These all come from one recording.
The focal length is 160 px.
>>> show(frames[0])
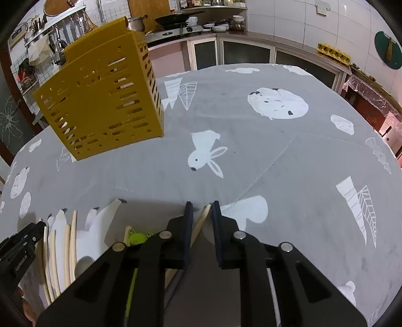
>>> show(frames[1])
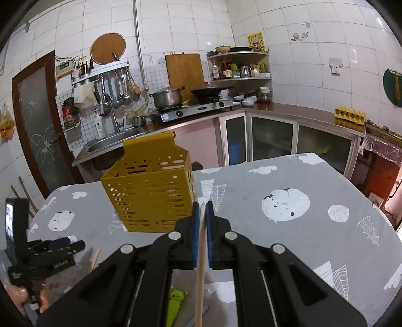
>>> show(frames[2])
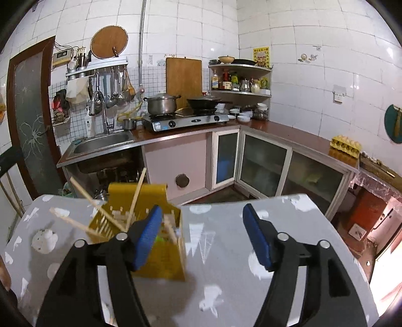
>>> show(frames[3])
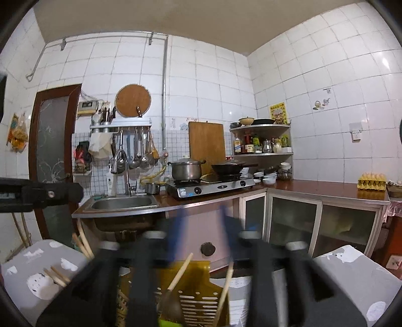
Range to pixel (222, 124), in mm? 1788 millimetres
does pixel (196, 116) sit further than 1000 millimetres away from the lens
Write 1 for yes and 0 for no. 1
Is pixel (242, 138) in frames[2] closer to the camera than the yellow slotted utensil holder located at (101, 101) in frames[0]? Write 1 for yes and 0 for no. 0
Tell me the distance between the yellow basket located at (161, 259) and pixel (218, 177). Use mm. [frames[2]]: 1338 millimetres
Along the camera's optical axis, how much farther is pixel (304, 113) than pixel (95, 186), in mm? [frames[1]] 562 millimetres
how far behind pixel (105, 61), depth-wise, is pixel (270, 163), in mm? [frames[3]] 662 millimetres
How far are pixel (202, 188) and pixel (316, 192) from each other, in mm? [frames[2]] 1054 millimetres
